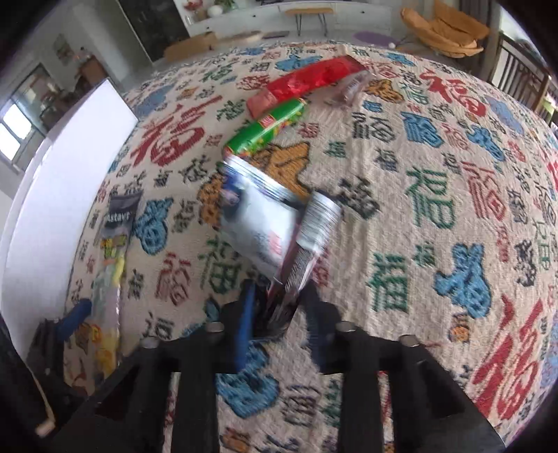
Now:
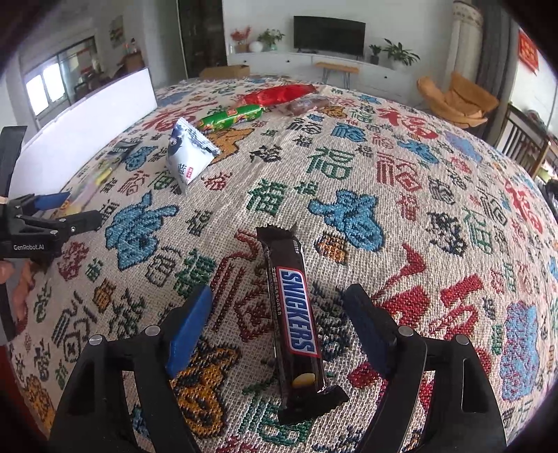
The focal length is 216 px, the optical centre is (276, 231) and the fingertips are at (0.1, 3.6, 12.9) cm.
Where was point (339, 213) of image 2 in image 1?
[460, 284]
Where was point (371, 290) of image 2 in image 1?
[483, 355]
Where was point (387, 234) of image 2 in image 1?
[492, 290]
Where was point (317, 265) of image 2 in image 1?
[450, 353]
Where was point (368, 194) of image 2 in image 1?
[476, 243]
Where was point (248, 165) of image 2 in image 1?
[343, 228]
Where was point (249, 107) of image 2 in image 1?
[284, 104]
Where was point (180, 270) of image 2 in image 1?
[324, 406]
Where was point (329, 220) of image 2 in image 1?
[454, 298]
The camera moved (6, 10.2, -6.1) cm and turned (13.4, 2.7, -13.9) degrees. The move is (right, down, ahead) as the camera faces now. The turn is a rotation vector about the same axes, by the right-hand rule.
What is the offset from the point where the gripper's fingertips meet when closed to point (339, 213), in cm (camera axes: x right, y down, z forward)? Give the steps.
Match in image 1: (460, 284)
Lens distortion: too large to triangulate
Depth ≈ 15.6 cm
Right of the camera ≈ 4.7 cm
Down from the camera ≈ -1.3 cm
Offset = (right, down, depth) − fingertips = (4.7, -1.3, 15.6) − (0.1, 3.6, 12.9) = (4.6, -4.9, 2.7) cm
Between the fingers? no
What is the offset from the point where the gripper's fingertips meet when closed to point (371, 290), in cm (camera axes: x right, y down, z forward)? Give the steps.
Match in image 1: (483, 355)
Lens distortion: too large to triangulate
Depth ≈ 11.8 cm
Right of the camera ≈ 5.8 cm
Down from the camera ≈ 3.6 cm
Offset = (right, down, depth) − fingertips = (5.8, 3.6, 11.8) − (0.1, 3.6, 12.9) = (5.7, 0.0, -1.1) cm
Between the fingers? no
